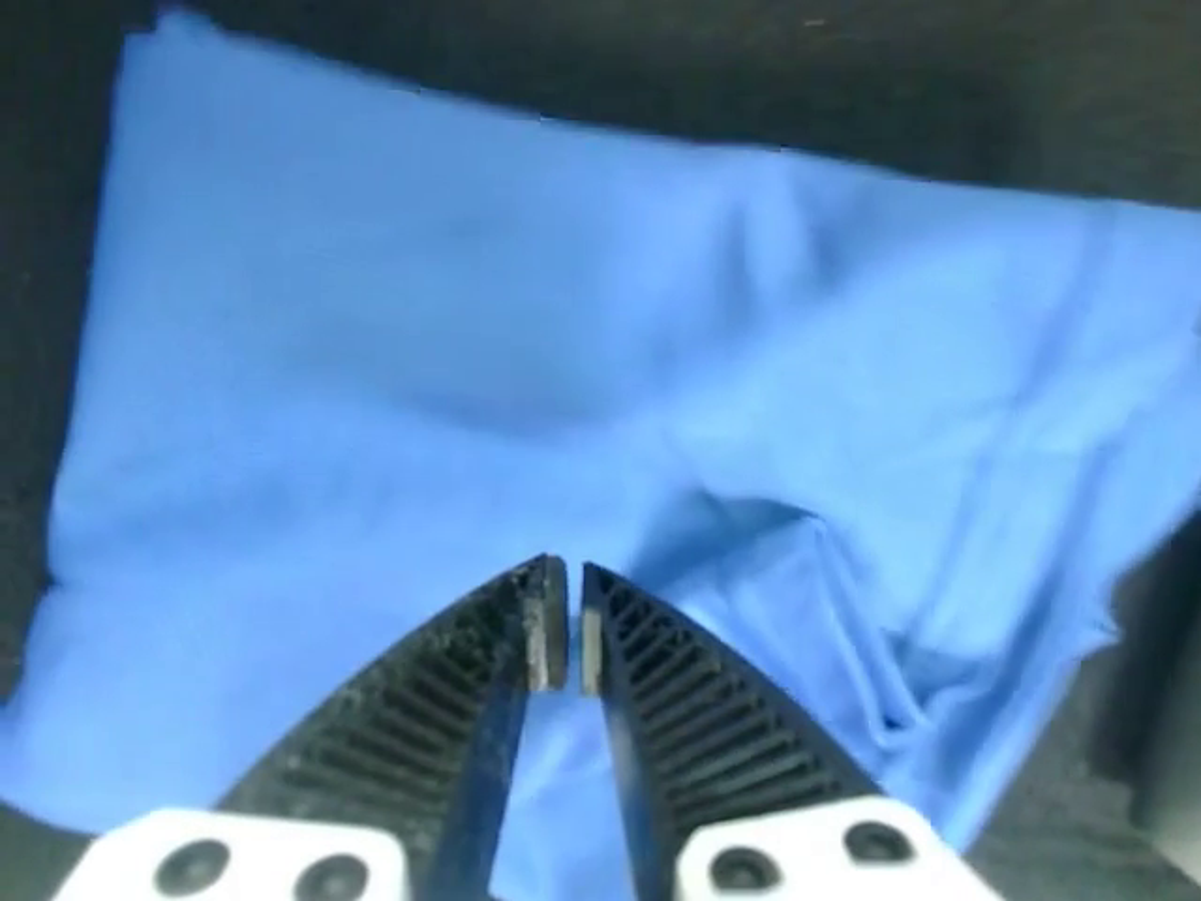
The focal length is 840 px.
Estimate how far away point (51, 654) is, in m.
0.17
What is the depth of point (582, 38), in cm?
15.1
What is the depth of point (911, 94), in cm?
15.4
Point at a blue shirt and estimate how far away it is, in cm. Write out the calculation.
Location: (471, 359)
Endpoints: (72, 411), (1107, 604)
Apparent size = sqrt((1107 - 72)**2 + (604 - 411)**2) = 1053 px
Real size ~ 20.7 cm
Distance from the camera = focal length * real size / apparent size = 840 * 20.7 / 1053 = 16.5 cm
